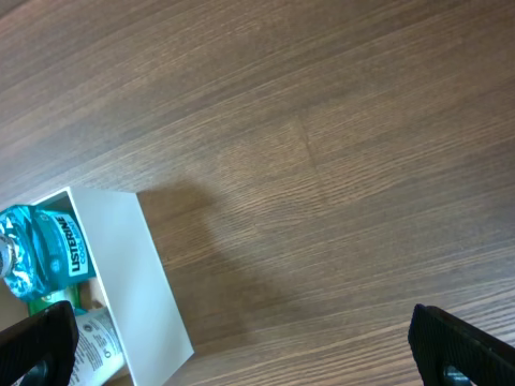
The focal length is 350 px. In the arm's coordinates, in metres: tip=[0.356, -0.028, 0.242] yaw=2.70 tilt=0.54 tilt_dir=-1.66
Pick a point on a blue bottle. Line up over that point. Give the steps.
Blue bottle: pixel (32, 253)
Where the gripper would land: (305, 246)
Gap right in the picture ≈ -0.195 m
Gap up in the picture ≈ -0.001 m
Picture right, in the arm's axes = (cos(yaw), sin(yaw)) = (cos(2.70), sin(2.70)) = (-0.904, 0.427)
Picture up, in the arm's axes = (-sin(yaw), cos(yaw)) = (-0.427, -0.904)
Move = gap right · picture right + gap up · picture up = -0.195 · (-0.904, 0.427) + (-0.001) · (-0.427, -0.904) = (0.177, -0.082) m
Goal = tip + move = (0.356, -0.028) + (0.177, -0.082) = (0.533, -0.110) m
Length of the move = √(0.177² + (-0.082)²) = 0.195 m
Already lined up (within 0.02 m)? 0.195 ≥ 0.02, so no
